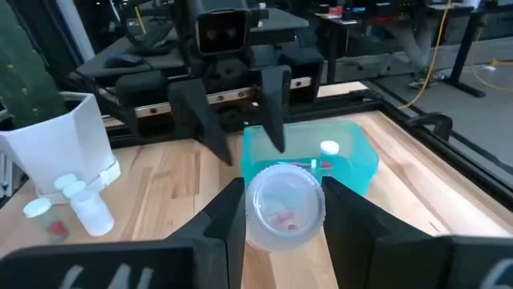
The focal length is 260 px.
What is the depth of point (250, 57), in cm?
24.7
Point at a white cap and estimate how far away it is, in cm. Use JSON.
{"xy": [36, 208], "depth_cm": 30.8}
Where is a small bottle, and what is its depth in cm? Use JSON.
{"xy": [90, 207], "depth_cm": 32.1}
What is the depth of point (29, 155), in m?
0.333
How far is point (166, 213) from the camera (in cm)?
36.5
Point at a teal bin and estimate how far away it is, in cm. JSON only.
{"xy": [349, 164], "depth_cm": 34.7}
